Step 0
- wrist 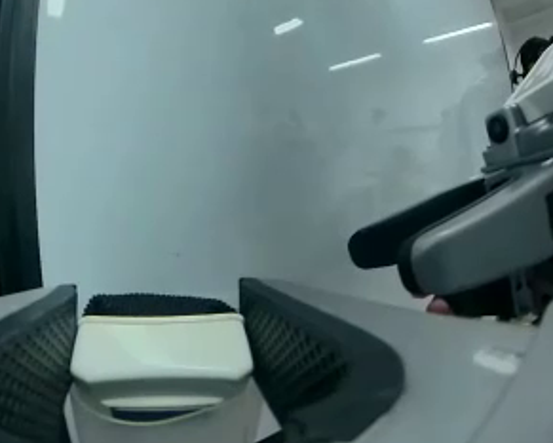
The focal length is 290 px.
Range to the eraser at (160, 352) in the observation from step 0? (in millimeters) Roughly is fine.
70
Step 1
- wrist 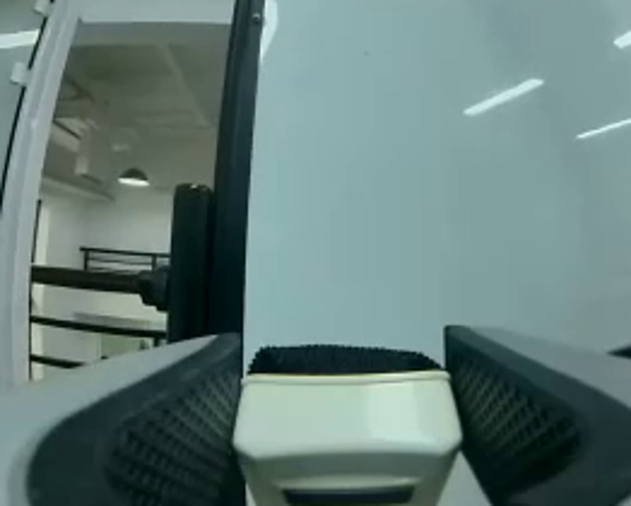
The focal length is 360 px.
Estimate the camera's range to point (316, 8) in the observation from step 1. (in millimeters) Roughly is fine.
211
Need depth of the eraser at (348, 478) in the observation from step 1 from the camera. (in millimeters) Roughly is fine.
75
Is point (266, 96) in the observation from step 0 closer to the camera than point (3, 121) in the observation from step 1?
yes
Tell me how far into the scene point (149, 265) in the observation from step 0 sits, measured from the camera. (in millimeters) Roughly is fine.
129
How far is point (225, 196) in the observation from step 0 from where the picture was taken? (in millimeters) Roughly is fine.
150
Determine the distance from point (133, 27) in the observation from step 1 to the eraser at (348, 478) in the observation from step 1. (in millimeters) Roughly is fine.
1977
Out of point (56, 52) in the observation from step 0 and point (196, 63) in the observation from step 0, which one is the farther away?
point (196, 63) in the observation from step 0
